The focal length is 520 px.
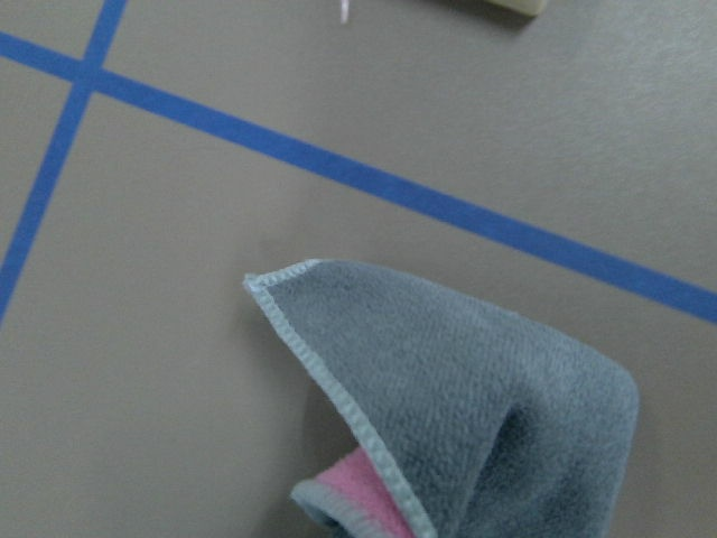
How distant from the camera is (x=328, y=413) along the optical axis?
0.197 metres

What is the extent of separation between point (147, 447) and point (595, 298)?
0.592 ft

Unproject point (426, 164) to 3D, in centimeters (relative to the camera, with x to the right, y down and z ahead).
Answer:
(2.5, -3.9, 19.5)

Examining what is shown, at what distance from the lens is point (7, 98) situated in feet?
0.728

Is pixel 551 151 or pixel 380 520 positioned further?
pixel 551 151

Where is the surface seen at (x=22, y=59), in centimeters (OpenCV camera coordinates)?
(-14.5, -8.9, 22.1)

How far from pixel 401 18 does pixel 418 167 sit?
0.058 m

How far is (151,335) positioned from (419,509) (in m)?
0.125

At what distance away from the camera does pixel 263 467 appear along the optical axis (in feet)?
0.654

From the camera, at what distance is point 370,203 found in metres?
0.197

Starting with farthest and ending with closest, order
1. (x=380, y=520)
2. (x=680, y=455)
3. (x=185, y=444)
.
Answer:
(x=185, y=444)
(x=680, y=455)
(x=380, y=520)

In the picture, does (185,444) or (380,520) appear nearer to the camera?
(380,520)

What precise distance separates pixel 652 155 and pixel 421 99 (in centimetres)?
8.5

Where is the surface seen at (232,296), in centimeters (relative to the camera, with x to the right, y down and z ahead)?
(-5.0, 1.1, 20.4)

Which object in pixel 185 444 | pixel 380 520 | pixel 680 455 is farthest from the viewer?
pixel 185 444

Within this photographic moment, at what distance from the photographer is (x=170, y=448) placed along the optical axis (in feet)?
0.672

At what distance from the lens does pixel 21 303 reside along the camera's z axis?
0.217m

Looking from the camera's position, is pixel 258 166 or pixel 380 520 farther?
pixel 258 166

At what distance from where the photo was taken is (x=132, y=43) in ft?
0.703

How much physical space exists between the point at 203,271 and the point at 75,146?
0.255ft

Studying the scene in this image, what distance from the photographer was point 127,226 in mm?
211

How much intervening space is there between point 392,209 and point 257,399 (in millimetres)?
90

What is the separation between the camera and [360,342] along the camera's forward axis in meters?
0.168
